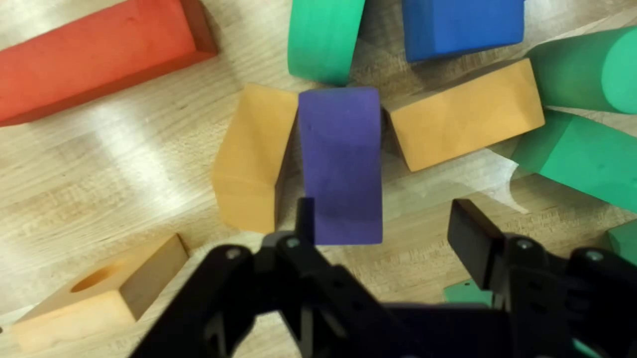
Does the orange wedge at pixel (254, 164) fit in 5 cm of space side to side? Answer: yes
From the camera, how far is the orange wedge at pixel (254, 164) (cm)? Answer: 21.5
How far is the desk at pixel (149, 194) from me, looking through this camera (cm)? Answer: 26.8
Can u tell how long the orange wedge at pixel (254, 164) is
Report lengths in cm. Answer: 9.9
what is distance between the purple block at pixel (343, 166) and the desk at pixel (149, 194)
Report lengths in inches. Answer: 6.3
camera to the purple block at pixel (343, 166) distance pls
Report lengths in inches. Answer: 7.3
